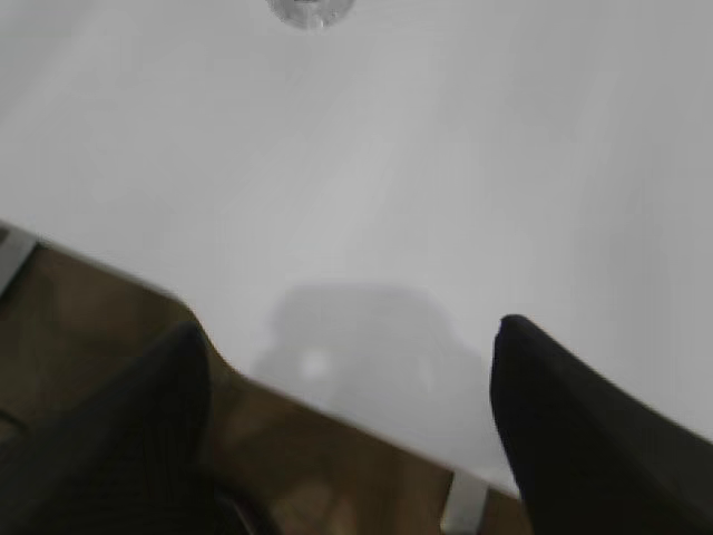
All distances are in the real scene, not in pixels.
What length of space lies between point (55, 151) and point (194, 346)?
24.5cm

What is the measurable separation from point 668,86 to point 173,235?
28.6 centimetres

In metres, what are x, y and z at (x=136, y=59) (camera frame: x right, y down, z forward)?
(-0.129, -0.109, 0.321)

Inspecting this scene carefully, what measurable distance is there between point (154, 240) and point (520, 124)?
0.675 ft

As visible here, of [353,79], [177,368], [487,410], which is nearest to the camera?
[177,368]

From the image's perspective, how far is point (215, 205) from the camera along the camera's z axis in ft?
0.940

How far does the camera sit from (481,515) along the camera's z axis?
0.232m

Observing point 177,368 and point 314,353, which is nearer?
point 177,368

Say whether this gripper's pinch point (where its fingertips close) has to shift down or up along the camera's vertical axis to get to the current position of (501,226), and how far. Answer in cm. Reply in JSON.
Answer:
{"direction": "up", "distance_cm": 3.6}

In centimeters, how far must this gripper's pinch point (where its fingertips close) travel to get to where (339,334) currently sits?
14.2

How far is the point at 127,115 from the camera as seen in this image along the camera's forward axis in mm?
307

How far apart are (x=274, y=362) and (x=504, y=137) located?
0.171m

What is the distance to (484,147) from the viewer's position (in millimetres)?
298

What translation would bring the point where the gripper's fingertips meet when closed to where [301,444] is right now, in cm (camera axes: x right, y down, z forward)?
(-2.5, 6.3, 12.5)

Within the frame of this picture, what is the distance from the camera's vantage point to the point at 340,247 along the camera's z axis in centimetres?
27.8

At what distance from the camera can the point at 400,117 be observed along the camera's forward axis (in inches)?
12.02

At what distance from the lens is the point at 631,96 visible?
0.310 m

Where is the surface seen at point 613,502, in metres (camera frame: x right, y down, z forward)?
(0.033, 0.034, 0.073)

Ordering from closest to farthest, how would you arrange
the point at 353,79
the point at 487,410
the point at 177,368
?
the point at 177,368
the point at 487,410
the point at 353,79

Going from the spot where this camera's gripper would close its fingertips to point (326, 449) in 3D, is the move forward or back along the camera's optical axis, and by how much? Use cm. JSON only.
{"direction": "forward", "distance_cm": 12.4}

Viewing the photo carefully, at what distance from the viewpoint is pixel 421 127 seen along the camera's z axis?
303 millimetres

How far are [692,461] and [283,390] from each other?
8.02 inches

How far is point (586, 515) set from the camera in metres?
0.081

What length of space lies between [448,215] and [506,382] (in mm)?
178

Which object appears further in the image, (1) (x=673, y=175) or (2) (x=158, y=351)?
(1) (x=673, y=175)

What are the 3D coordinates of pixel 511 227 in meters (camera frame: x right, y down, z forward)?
(0.079, -0.010, 0.282)
